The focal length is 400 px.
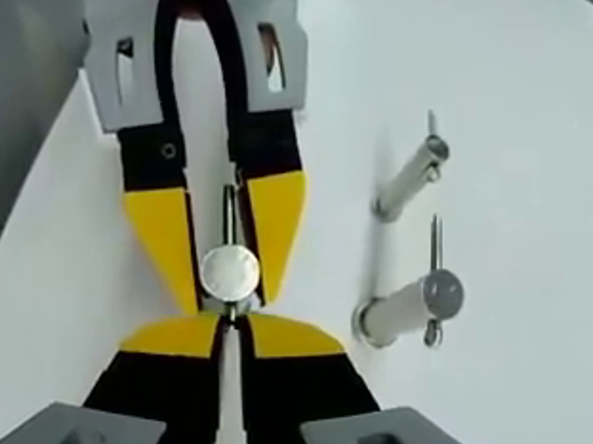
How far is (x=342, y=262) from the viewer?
209 mm

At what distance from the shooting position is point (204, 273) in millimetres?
128

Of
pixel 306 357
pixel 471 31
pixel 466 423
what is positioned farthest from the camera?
pixel 471 31

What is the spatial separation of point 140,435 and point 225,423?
12.4cm

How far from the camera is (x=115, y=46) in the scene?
0.118 metres

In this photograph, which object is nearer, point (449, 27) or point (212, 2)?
point (212, 2)

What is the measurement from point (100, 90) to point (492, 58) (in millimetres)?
323

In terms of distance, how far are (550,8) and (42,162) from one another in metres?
0.560

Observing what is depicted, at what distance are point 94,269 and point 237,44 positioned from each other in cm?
12.7

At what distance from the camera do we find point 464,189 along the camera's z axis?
24.3cm

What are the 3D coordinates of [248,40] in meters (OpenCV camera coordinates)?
(-0.016, -0.063, 0.131)

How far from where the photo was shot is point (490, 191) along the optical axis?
0.248m

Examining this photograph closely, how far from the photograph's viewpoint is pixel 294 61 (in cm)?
13.6

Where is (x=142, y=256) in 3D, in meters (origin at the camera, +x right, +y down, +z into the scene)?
(-0.074, 0.019, 0.188)

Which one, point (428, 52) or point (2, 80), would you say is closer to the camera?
point (2, 80)

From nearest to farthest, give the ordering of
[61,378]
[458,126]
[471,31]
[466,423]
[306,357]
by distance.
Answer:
1. [306,357]
2. [61,378]
3. [466,423]
4. [458,126]
5. [471,31]

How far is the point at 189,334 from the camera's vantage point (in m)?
0.095

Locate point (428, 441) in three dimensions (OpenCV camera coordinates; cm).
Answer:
(2.4, 3.8, 5.9)

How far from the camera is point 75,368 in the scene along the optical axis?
16.0 centimetres

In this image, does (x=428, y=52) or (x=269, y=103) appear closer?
(x=269, y=103)

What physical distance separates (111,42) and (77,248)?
0.110 metres

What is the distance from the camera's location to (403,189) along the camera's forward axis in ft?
0.643
